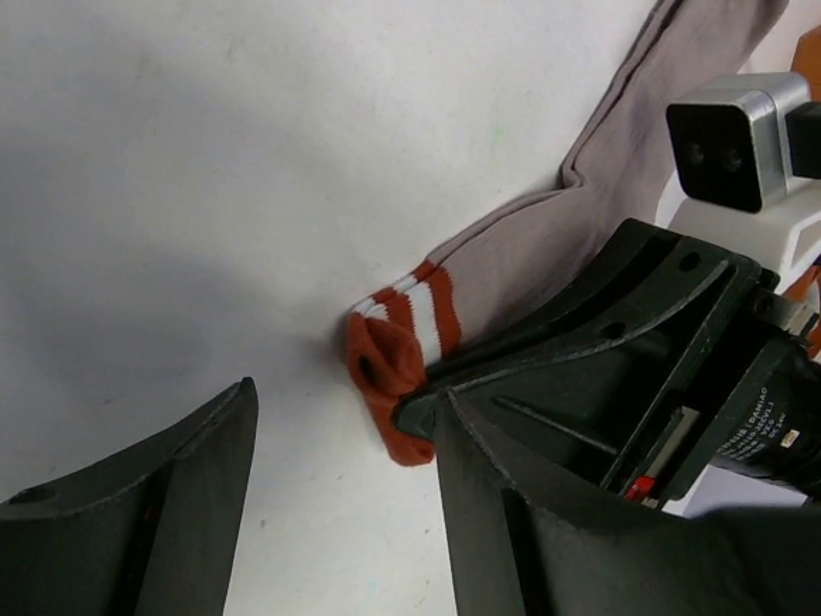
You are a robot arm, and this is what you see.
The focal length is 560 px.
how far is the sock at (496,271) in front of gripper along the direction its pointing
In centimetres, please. 7.8
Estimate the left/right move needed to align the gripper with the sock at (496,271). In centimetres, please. right 5.7
